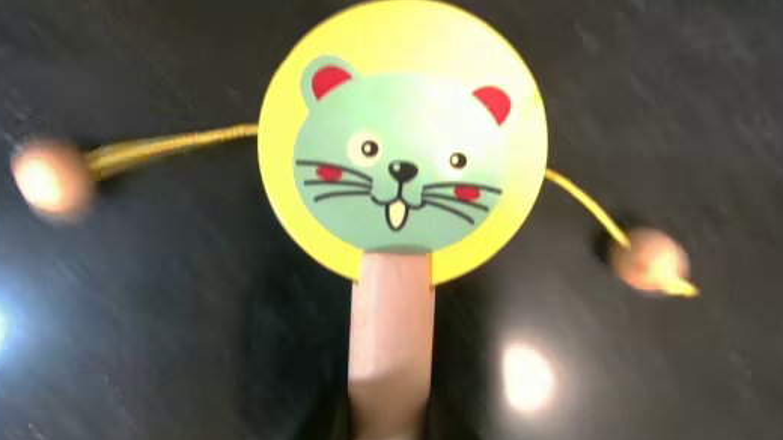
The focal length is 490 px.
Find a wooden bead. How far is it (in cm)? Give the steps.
Location: (50, 169)
Opposite edges: (38, 139), (70, 220)
Size in pixels = √((70 - 38)² + (220 - 139)²) = 87 px
Real size ≈ 1.6 cm
Distance = focal length × real size / size in pixels = 490 × 1.6 / 87 = 9.0 cm
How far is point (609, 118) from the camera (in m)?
0.096
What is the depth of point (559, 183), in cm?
9.7
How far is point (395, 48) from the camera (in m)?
0.070
